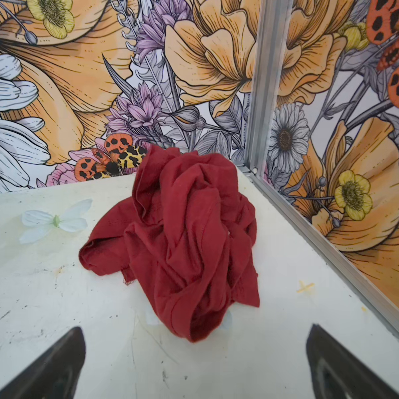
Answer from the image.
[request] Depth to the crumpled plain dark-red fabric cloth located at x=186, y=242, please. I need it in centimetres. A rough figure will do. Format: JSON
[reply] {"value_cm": 20}
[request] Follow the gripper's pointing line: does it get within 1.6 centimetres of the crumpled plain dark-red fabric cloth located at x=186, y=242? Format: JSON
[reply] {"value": false}
